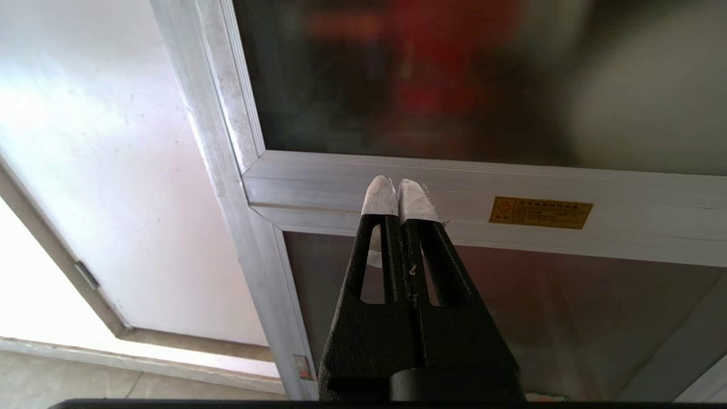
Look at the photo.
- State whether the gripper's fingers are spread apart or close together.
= close together
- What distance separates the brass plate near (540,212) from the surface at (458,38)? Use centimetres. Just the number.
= 17.4
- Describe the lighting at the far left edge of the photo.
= very bright, overexposed
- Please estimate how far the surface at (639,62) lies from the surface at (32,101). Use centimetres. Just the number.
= 88.0
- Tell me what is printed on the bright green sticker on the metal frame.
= The sticker on the frame is yellow-brown rather than bright green, and its print is too small to read clearly.
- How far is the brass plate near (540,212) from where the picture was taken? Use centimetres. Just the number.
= 33.9
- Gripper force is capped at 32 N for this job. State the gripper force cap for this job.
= 32 N
